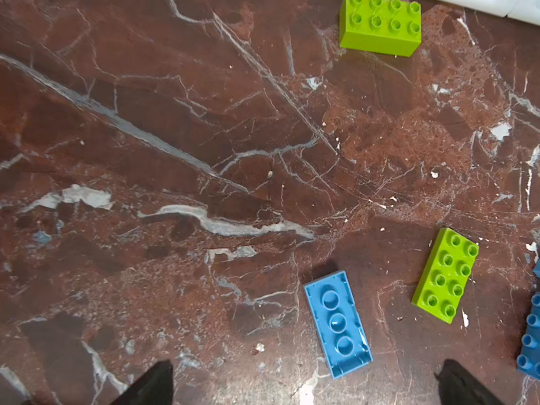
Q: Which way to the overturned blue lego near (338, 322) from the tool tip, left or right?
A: Right.
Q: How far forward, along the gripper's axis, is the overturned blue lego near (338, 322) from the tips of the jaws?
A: Roughly 9.7 cm.
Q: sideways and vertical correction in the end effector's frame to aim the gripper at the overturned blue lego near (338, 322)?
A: 2.6 cm right, 7.6 cm down.
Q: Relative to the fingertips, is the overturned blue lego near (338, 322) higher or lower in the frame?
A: Higher.
